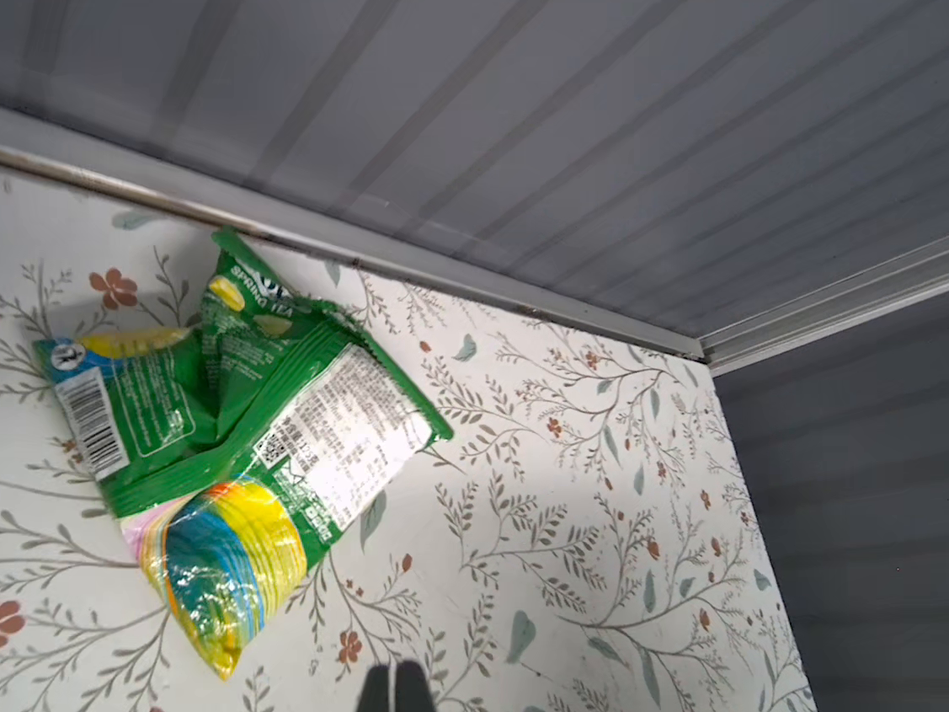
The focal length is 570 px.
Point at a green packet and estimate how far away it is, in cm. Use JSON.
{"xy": [237, 511], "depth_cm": 20.4}
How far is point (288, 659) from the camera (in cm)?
23.8
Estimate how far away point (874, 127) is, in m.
0.359
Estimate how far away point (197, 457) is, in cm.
20.2
